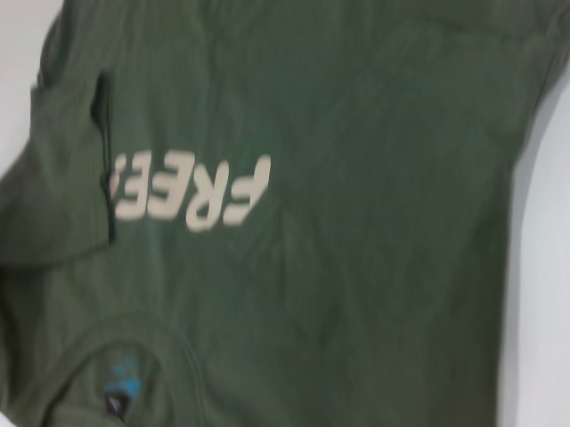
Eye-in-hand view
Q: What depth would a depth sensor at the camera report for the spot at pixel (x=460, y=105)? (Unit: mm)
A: 293 millimeters
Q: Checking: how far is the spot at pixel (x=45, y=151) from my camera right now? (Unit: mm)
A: 512 millimeters
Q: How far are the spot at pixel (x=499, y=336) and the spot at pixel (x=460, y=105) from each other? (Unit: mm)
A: 123 millimeters
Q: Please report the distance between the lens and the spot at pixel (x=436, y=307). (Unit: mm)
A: 266 millimeters
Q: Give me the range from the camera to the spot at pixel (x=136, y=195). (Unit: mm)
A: 428 millimeters
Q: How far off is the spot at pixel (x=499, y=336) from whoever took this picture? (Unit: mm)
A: 249 millimeters
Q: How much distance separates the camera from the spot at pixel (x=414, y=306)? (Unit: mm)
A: 272 millimeters
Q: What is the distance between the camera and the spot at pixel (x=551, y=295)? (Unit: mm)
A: 242 millimeters
